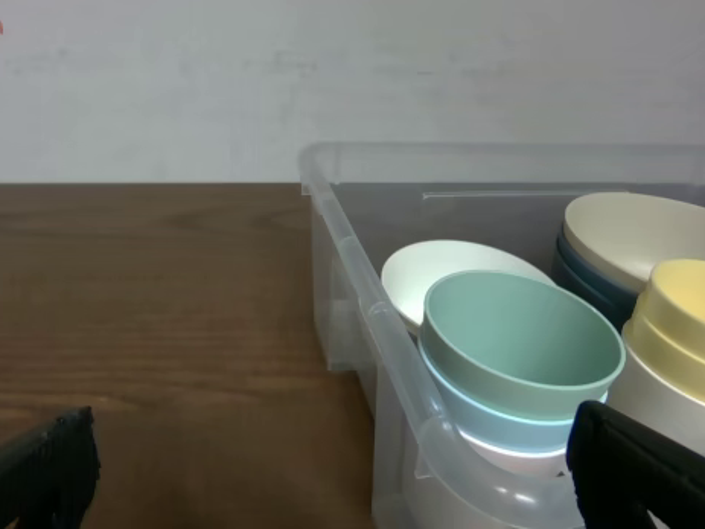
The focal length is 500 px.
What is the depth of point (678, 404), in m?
0.221
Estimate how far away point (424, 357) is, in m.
0.199
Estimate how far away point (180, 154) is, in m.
0.583
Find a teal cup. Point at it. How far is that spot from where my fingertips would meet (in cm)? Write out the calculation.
Where the fingertips would meet: pixel (318, 430), depth ≈ 9.5 cm
Teal cup: pixel (521, 345), depth ≈ 22.9 cm
Forward = object depth − fingertip depth = 22.9 − 9.5 = 13.4 cm
Right of the fingertips ≈ 9.3 cm
Down from the fingertips ≈ 0.8 cm
Total distance = √(forward² + right² + down²) = √(13.4² + 9.3² + 0.8²) = 16.3 cm
